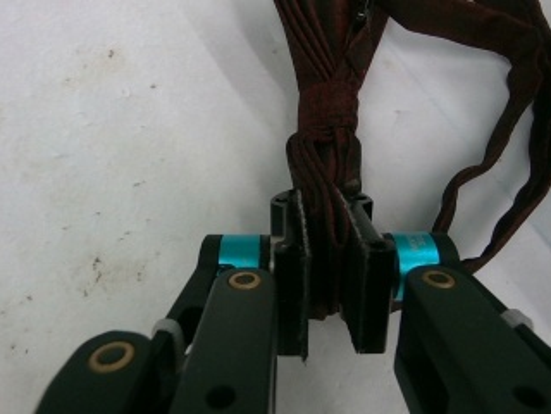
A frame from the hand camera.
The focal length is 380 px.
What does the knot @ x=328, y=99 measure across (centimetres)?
1.5 centimetres
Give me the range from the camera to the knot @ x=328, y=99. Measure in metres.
0.096 metres
